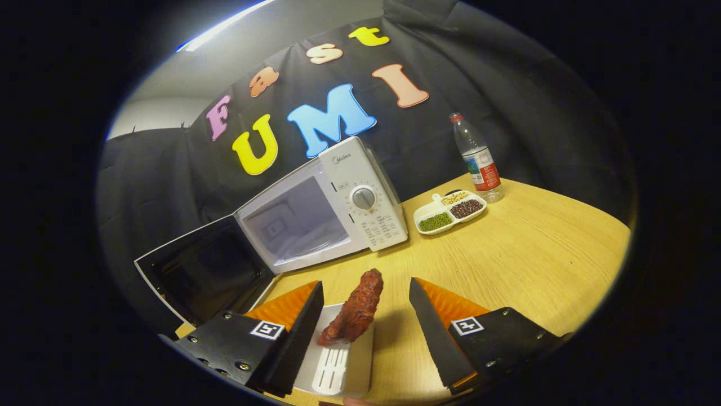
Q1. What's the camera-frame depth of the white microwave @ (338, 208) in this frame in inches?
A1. 13.8

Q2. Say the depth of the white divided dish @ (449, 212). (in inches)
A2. 13.5

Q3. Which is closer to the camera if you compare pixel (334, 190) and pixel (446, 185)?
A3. pixel (334, 190)

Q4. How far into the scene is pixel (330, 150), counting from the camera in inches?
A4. 11.7

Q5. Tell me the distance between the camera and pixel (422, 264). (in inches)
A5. 10.2

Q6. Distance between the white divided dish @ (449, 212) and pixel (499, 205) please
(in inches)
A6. 4.1

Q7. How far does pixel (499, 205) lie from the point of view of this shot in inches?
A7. 11.1

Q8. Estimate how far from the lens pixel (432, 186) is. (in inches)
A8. 28.0

